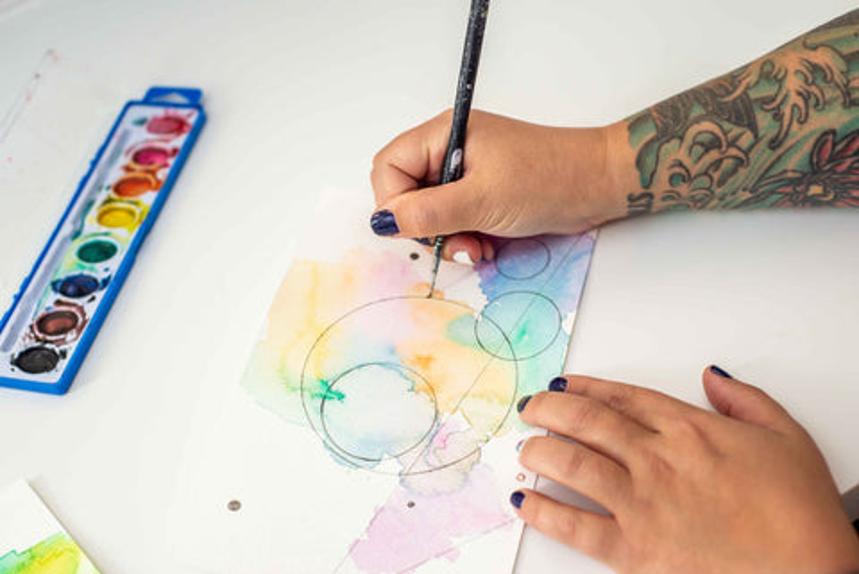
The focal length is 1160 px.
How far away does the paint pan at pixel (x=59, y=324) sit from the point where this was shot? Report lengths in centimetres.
Approximately 57.3cm.
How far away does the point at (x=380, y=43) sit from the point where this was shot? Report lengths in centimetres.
Approximately 67.7cm.
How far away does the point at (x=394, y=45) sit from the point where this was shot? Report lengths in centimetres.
Approximately 67.5cm.
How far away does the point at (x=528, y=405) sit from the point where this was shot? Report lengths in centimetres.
Approximately 52.3cm.
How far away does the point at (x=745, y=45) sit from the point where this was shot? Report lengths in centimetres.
Approximately 63.7cm.
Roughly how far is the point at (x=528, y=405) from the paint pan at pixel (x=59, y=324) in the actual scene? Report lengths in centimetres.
Approximately 23.6cm.
